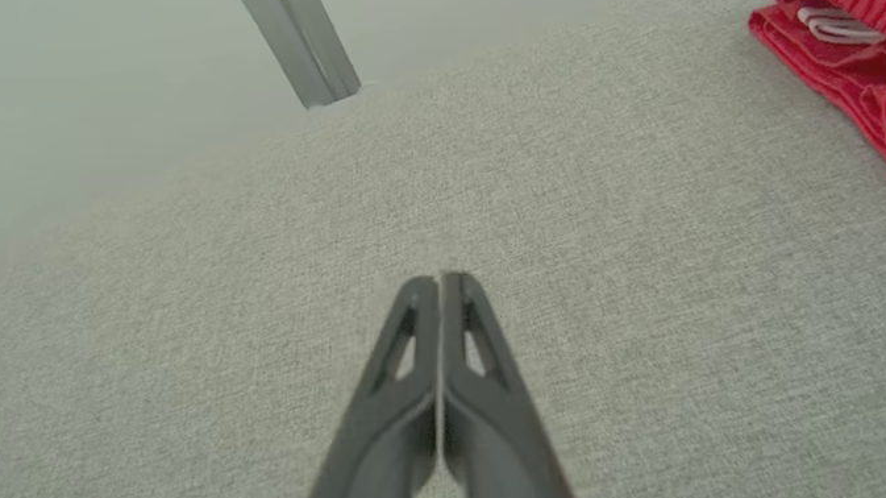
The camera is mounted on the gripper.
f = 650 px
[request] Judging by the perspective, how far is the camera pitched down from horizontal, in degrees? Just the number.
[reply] 43
